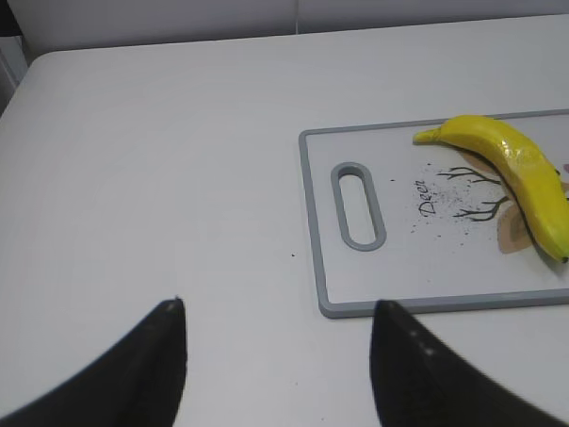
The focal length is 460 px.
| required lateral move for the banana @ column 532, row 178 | right |
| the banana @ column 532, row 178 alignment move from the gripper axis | right: 8.9 inches and down: 1.7 inches |
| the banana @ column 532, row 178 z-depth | 16.0 inches |
